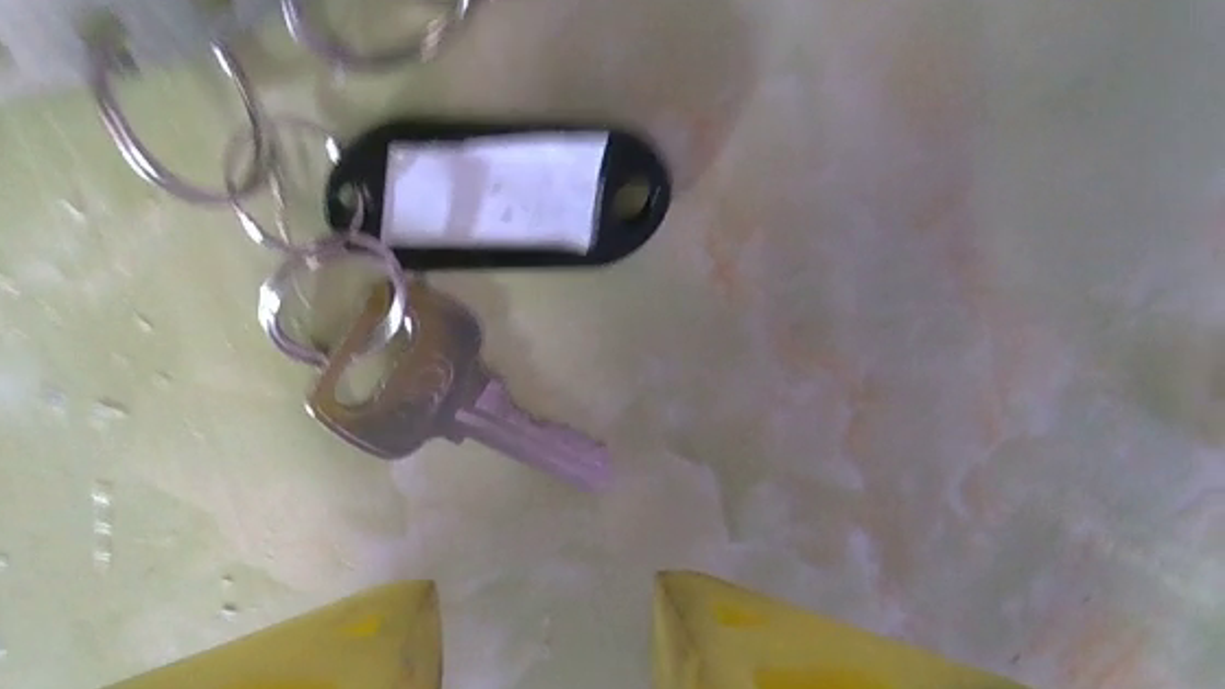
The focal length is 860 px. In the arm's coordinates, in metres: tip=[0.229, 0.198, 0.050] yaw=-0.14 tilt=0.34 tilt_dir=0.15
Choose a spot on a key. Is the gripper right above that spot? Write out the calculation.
Key: at (418, 381)
Where the gripper would land: (455, 440)
Gap right in the image: about -0.006 m
Gap up in the image: about 0.011 m
Image right, in the arm's axes = (cos(yaw), sin(yaw)) = (cos(-0.14), sin(-0.14)) = (0.990, -0.140)
Image up, in the arm's axes = (-sin(yaw), cos(yaw)) = (0.140, 0.990)
Move = gap right * image right + gap up * image up = -0.006 * (0.990, -0.140) + 0.011 * (0.140, 0.990) = (-0.004, 0.012) m
Target = tip + move = (0.229, 0.198) + (-0.004, 0.012) = (0.225, 0.210) m
Distance to move = sqrt((-0.004)^2 + 0.012^2) = 0.013 m
Lined up (within 0.02 m)? 0.013 < 0.02, so yes
